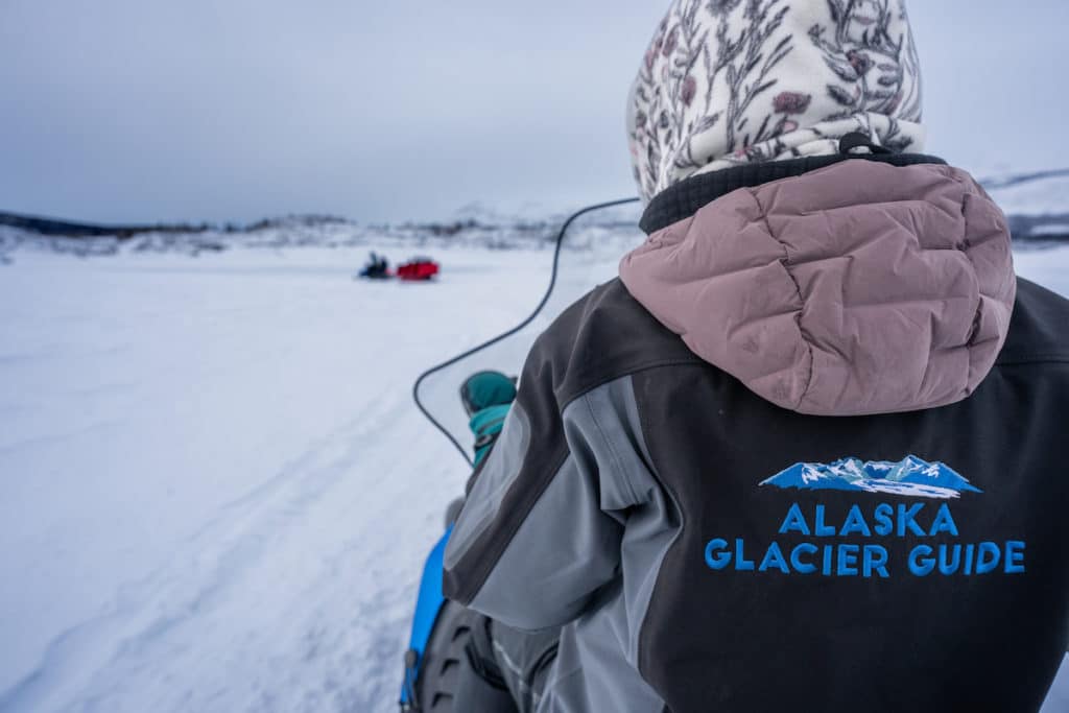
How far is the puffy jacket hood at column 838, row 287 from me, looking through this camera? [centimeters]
Approx. 46.2 cm
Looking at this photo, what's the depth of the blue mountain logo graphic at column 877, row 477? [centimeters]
Approx. 53.2 cm
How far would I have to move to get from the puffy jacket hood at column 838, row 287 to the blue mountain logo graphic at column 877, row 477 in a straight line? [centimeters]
Approx. 20.2 cm
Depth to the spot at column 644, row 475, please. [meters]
Approx. 0.573 m
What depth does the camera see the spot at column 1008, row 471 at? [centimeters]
Approx. 53.6 cm
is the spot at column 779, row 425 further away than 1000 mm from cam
No
